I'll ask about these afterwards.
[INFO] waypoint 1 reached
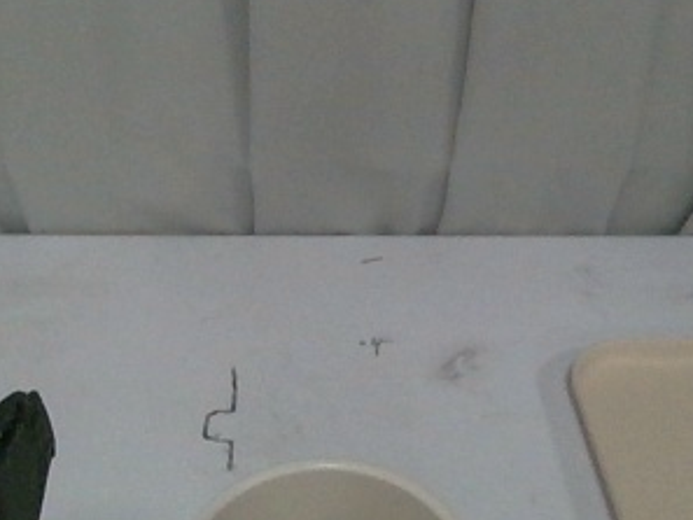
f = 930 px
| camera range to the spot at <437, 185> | 57.8 centimetres |
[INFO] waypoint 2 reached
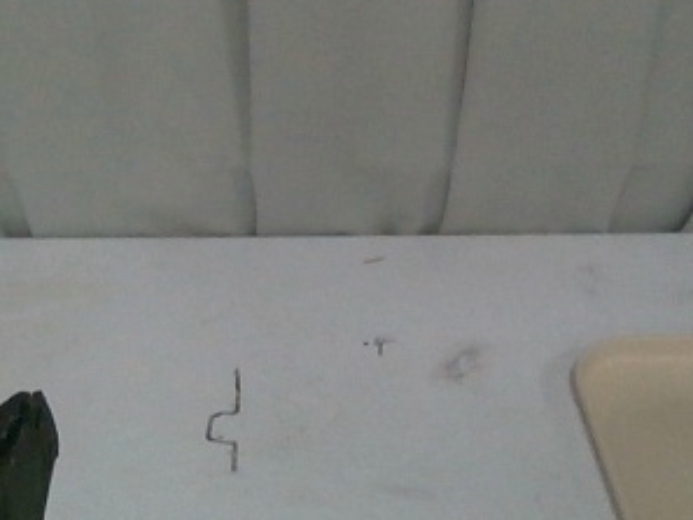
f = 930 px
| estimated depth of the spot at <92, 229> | 59.6 centimetres |
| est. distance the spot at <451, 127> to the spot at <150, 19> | 18.3 centimetres |
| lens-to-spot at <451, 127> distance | 54.7 centimetres |
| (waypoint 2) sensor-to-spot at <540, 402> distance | 48.4 centimetres |
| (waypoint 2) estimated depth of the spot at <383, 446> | 45.6 centimetres |
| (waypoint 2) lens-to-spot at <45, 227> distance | 59.2 centimetres |
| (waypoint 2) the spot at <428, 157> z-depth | 56.0 centimetres |
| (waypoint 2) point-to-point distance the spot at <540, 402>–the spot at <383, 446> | 8.7 centimetres |
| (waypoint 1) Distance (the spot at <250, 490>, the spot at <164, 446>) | 14.5 centimetres |
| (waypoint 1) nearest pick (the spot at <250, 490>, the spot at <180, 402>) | the spot at <250, 490> |
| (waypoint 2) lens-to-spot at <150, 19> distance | 48.9 centimetres |
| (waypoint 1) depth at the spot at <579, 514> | 42.3 centimetres |
